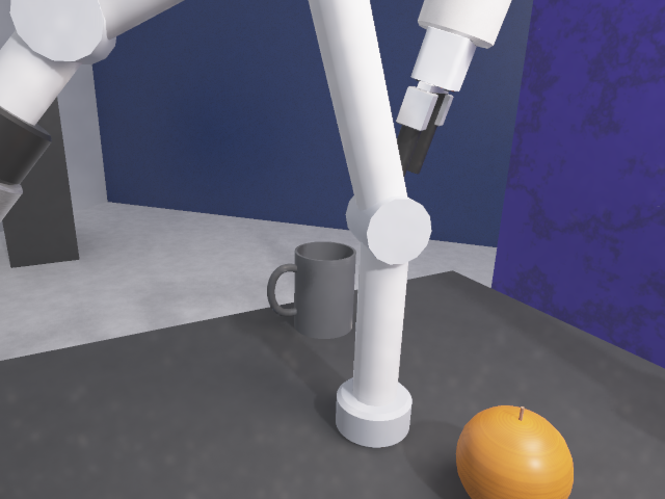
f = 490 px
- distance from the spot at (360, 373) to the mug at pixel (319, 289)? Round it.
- 18 centimeters
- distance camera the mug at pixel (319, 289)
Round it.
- 58 centimeters
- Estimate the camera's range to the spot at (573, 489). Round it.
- 39 centimeters
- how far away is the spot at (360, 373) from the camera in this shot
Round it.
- 42 centimeters
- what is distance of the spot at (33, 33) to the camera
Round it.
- 30 centimeters
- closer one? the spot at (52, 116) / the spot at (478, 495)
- the spot at (478, 495)
